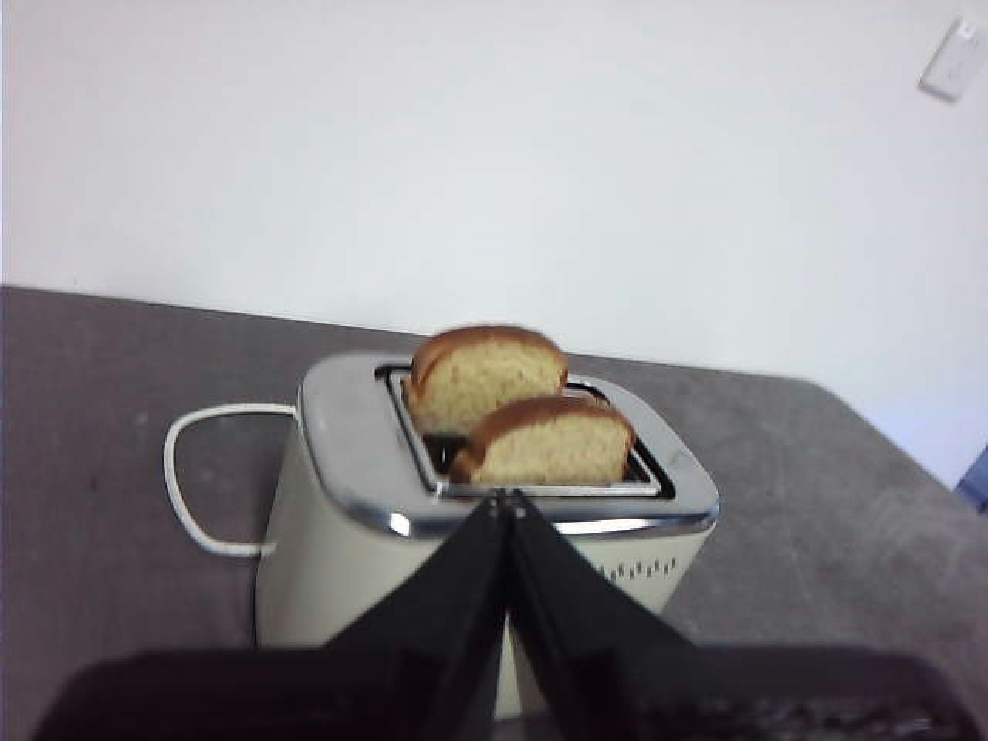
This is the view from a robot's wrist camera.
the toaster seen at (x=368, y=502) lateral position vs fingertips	6 cm left.
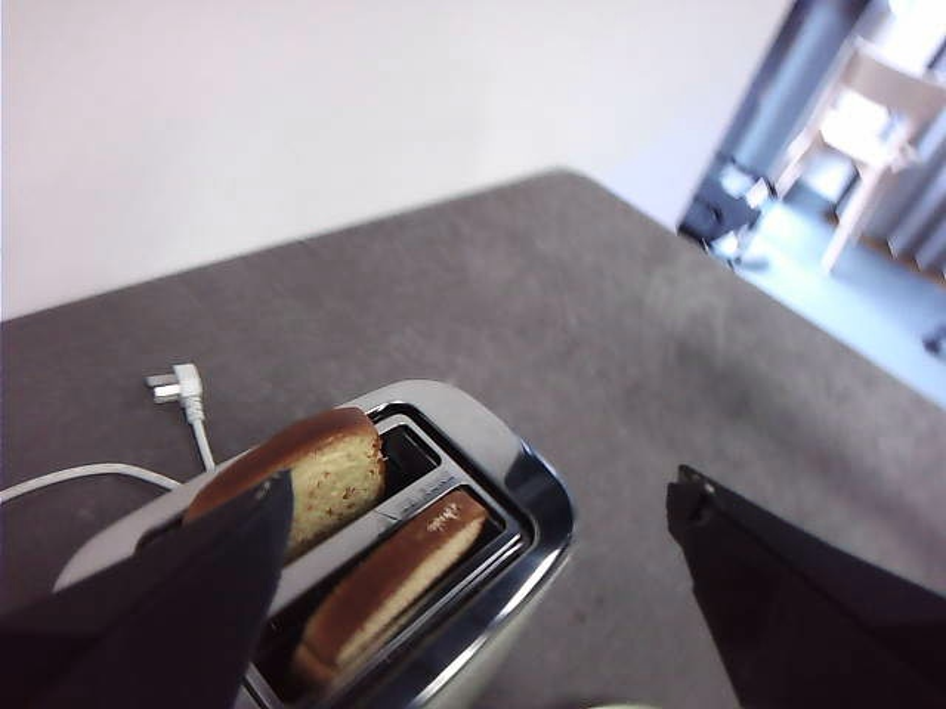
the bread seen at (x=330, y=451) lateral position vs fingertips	8 cm left.
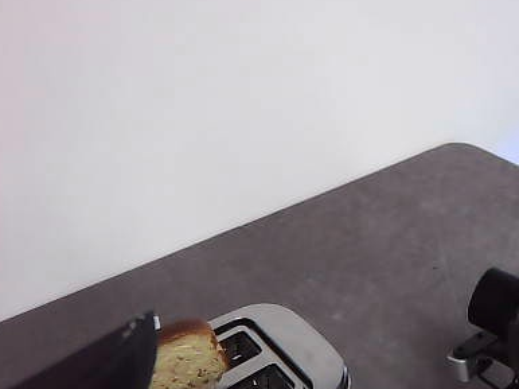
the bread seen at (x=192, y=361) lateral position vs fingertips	12 cm left.
